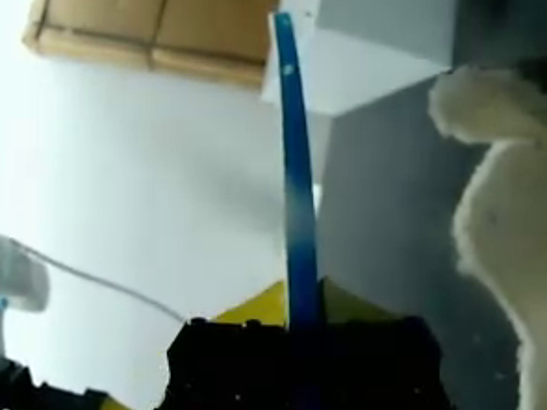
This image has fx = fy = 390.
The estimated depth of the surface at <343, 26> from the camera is 1.0 feet.
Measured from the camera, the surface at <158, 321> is 4.9 feet away.
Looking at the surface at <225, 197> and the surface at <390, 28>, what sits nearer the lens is the surface at <390, 28>.
